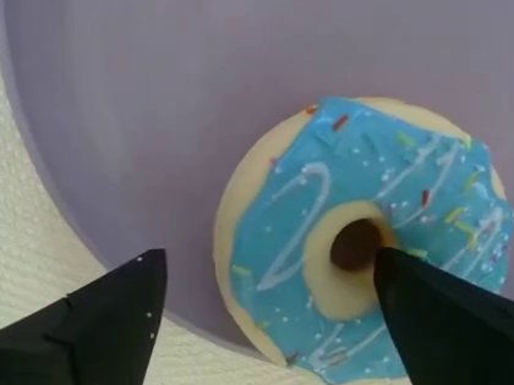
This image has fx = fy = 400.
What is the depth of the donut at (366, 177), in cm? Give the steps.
Real size: about 7.6 cm
Edges: (246, 334), (468, 135)
Apparent size = sqrt((468 - 246)^2 + (334 - 135)^2) = 298 px
Depth = focal length * real size / apparent size = 400 * 7.6 / 298 = 10.2 cm
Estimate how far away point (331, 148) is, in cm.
9.3
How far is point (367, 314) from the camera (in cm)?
10.8
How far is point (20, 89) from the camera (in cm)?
9.7
